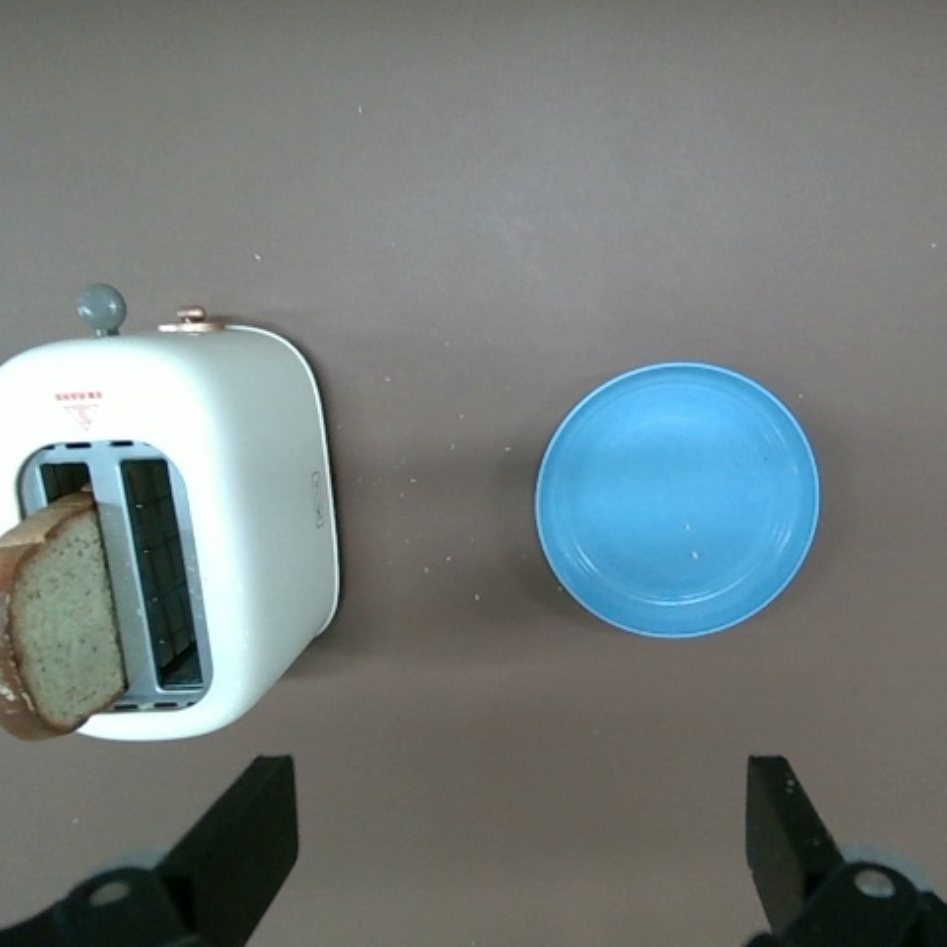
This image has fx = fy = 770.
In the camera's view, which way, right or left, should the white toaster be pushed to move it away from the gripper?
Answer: left
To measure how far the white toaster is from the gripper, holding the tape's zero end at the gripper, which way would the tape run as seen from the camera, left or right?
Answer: left
